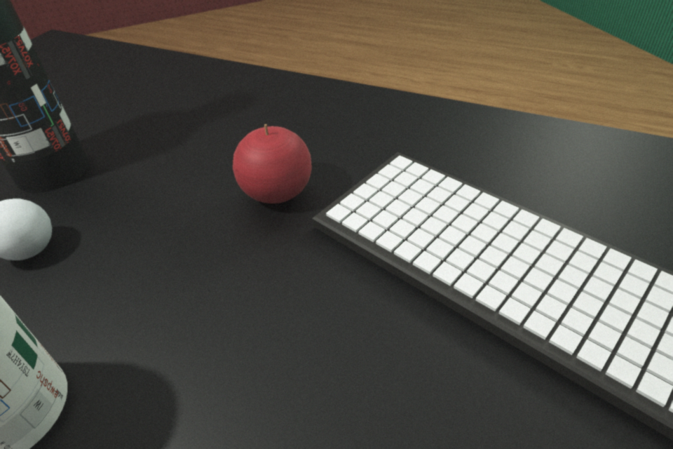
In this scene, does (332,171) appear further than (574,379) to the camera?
Yes

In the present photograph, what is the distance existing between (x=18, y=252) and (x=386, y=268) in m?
0.31

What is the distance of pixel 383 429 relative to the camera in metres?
0.32

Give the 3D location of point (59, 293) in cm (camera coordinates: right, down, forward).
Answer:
(-23.4, 5.8, 41.6)

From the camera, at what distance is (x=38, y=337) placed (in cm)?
38.4

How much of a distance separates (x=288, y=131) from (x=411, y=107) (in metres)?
0.20

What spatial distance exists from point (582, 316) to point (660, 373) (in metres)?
0.06

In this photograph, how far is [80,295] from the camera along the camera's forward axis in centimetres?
41.4

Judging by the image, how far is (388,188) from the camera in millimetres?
467

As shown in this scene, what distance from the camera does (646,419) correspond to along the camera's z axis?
1.006ft

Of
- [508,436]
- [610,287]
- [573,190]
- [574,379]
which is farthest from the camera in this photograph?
[573,190]

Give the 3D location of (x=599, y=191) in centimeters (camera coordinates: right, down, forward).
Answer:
(25.2, -3.1, 47.3)

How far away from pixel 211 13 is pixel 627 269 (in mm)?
3388

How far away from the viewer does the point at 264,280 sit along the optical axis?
1.361ft

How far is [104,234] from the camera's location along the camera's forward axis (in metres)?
0.47

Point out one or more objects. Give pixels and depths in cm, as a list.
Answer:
- ball (22, 229): 41.7 cm

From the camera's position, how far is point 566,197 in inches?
18.49

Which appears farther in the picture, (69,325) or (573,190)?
(573,190)
